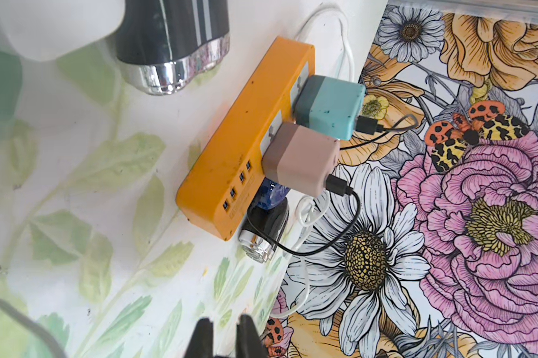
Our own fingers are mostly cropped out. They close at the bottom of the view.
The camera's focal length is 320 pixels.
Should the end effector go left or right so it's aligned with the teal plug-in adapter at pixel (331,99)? right
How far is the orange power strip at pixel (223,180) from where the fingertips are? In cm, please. 12.1 cm
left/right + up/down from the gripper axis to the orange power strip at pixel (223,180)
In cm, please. left 0.3 cm and down 2.0 cm
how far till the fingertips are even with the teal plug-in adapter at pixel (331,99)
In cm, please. 18.3 cm
